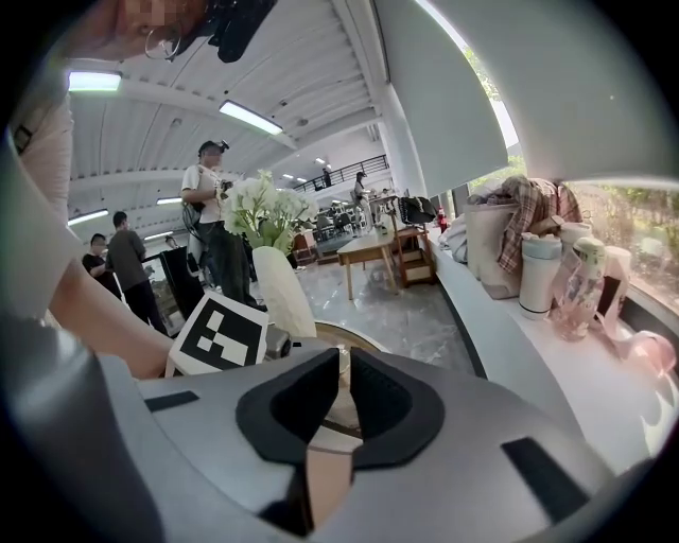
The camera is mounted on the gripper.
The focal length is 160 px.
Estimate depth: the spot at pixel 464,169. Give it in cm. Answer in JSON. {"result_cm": 69.1}
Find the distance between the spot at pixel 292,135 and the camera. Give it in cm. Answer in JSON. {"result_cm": 286.2}
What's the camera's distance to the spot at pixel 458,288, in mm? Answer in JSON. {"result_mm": 698}
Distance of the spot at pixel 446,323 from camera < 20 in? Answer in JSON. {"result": false}
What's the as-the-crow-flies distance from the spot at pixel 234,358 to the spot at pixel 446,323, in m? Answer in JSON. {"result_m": 1.074}
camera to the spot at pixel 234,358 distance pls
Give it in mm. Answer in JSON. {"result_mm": 92}
